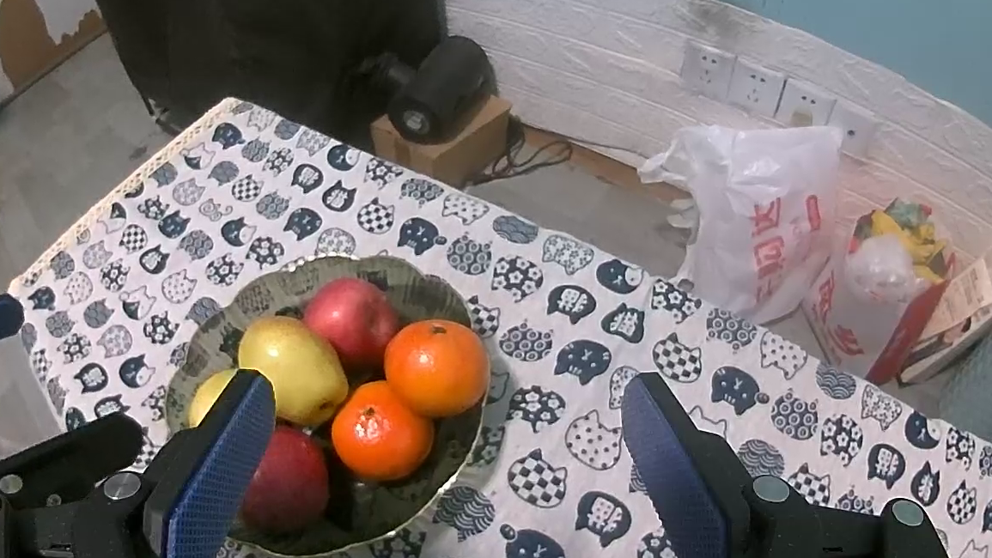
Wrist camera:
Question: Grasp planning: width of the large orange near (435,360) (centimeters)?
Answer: I'd estimate 6.3cm.

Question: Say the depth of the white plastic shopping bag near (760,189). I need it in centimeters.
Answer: That's 65.1cm.

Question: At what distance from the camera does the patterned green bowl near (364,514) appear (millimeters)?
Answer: Maybe 324mm.

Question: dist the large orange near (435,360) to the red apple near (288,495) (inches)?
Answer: Roughly 5.0in.

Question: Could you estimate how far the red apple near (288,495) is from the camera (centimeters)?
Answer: Approximately 28.6cm.

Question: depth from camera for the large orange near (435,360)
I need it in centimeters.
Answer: Close to 30.0cm.

